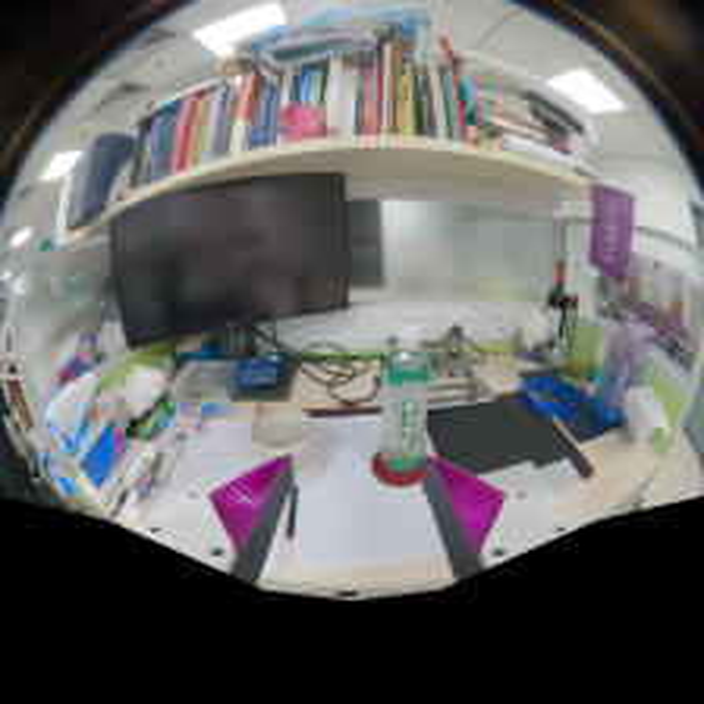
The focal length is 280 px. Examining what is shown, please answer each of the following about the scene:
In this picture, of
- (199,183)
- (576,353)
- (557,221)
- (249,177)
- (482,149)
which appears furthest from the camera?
(557,221)

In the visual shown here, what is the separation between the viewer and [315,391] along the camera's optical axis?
604mm

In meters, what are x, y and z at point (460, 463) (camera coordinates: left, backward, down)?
(-0.166, -0.377, 0.174)

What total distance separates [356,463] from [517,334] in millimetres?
558

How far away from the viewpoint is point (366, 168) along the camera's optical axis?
18.84 inches

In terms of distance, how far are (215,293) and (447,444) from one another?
1.776ft

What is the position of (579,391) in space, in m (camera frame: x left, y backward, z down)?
(-0.547, -0.484, 0.097)

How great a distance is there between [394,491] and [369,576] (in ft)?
0.435

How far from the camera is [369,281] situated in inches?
27.31

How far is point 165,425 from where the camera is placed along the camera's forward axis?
44.8 centimetres

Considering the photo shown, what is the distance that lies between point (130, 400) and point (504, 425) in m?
0.726

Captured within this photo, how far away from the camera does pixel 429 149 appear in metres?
0.342

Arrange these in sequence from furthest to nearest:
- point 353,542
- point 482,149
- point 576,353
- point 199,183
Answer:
point 576,353 > point 199,183 > point 482,149 > point 353,542

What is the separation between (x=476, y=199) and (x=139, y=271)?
0.827 m

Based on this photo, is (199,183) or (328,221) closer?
(199,183)

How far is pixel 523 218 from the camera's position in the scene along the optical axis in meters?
0.596

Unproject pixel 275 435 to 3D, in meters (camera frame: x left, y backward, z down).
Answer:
(0.117, -0.387, 0.126)

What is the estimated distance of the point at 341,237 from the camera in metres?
0.571

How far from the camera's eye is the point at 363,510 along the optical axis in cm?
31.1

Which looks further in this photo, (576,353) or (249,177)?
(576,353)

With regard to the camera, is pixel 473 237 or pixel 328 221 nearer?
pixel 328 221

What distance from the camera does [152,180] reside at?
393 millimetres

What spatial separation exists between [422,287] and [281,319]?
0.370 meters
